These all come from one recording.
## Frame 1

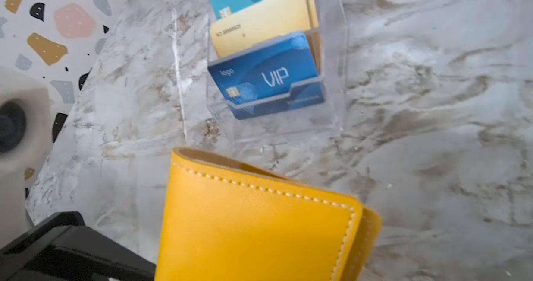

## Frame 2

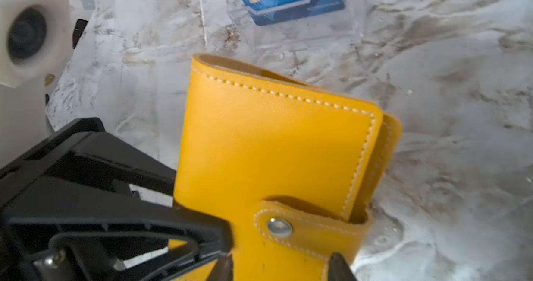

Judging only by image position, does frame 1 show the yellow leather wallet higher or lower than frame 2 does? lower
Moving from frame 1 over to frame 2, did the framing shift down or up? down
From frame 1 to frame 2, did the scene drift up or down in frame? up
